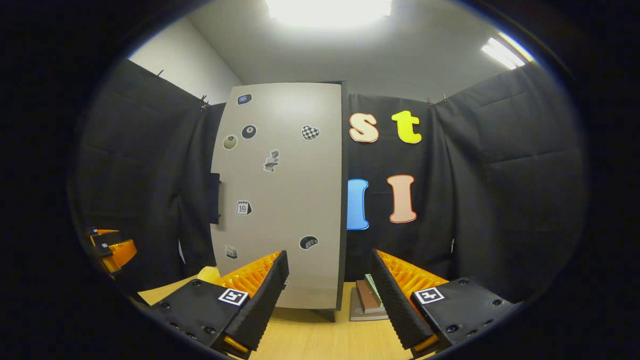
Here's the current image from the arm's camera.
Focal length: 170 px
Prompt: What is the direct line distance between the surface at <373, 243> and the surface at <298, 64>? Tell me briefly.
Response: Taking depth into account, the surface at <373, 243> and the surface at <298, 64> are 227.1 cm apart.

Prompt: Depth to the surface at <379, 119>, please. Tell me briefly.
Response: The distance from the camera to the surface at <379, 119> is 96.9 cm.

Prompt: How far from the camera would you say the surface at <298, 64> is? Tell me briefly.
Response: The surface at <298, 64> sits 164.3 cm from the camera.

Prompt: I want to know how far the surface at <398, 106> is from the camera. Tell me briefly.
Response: Looking through the camera, the surface at <398, 106> is about 98.2 cm away.

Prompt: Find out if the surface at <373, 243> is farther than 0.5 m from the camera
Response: yes

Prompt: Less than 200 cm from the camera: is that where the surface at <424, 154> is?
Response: yes

